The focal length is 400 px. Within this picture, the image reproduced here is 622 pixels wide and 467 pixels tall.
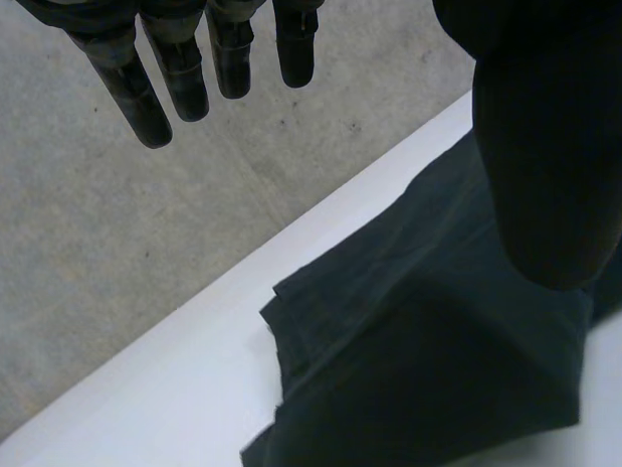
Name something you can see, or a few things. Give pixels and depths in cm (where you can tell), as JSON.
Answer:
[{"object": "grey wall", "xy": [86, 272], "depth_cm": 59.5}, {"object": "fabric", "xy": [419, 343]}]

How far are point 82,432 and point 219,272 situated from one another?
0.978ft

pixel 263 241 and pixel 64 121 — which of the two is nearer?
pixel 64 121

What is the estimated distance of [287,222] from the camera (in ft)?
2.298

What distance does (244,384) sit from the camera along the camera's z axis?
32.3cm

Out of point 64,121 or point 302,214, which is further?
point 302,214

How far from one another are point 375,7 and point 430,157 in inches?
13.54

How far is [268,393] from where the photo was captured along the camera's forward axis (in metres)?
0.294

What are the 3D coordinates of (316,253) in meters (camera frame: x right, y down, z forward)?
(0.006, 0.024, 0.492)

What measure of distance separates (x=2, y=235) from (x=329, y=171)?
1.679 feet

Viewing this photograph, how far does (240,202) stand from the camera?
0.667m

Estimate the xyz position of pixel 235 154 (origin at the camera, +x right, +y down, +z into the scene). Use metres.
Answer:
(-0.125, -0.131, 0.656)

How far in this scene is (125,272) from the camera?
0.614 metres

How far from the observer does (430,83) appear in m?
0.773

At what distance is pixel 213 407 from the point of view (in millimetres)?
319

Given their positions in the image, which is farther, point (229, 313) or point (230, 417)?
point (229, 313)

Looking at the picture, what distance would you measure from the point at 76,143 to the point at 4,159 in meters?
0.094

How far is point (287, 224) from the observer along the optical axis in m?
0.701
